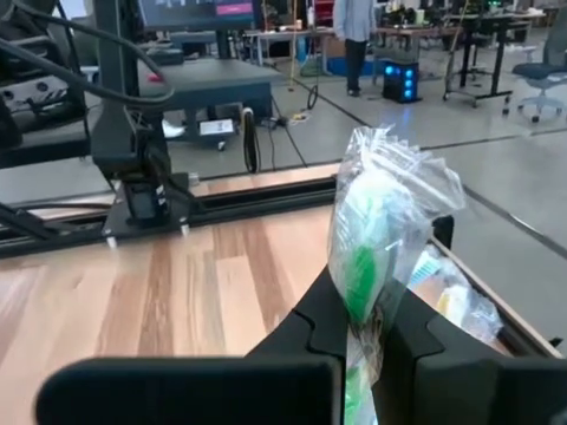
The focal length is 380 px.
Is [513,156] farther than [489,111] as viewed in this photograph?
No

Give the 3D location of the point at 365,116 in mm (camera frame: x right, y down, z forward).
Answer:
(951, -1107, 4346)

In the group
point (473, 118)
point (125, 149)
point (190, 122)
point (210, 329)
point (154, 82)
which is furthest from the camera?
point (473, 118)

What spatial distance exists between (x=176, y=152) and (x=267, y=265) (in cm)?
315.7

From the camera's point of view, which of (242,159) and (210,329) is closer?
(210,329)

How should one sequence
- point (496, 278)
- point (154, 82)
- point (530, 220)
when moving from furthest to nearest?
1. point (530, 220)
2. point (496, 278)
3. point (154, 82)

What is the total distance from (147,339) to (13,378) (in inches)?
4.80

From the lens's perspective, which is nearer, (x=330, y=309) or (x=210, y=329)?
(x=330, y=309)

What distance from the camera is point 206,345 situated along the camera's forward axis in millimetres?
409

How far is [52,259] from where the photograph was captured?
0.576 metres

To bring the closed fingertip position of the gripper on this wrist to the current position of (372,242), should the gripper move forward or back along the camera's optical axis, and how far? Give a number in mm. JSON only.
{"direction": "back", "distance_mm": 33}

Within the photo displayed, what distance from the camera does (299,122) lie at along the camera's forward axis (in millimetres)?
4196

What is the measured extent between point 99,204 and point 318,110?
4.177 meters

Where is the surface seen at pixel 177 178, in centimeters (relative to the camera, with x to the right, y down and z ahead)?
(-20.0, -6.5, 75.6)

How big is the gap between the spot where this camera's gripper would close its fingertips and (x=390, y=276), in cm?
3.3

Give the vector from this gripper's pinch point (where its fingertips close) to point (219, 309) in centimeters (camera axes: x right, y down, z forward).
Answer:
(-9.4, 9.5, 34.8)

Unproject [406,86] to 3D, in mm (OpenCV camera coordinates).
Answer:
(1534, -1559, 4630)

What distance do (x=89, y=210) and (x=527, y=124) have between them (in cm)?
431.4

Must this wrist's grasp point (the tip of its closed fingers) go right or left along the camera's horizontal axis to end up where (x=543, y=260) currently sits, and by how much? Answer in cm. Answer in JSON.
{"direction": "right", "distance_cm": 131.6}

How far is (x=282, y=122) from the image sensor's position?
13.298 ft

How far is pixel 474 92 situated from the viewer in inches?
184.37

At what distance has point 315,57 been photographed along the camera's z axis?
593.2cm

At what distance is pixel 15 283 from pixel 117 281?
0.436 feet

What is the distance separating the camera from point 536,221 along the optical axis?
217.3cm

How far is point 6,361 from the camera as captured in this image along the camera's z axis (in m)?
0.412

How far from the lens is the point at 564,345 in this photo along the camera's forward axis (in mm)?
1386

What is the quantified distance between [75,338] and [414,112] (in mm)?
4529
